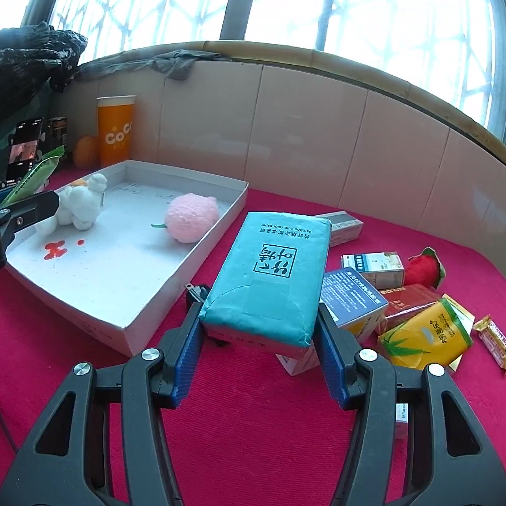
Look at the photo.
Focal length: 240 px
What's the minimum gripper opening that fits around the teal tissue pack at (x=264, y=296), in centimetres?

roughly 4.8 cm

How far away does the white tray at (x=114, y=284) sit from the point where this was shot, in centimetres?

roughly 19.7 cm

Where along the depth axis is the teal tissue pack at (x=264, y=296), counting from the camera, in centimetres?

roughly 10.3 cm

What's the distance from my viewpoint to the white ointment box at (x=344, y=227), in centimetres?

roughly 31.8 cm

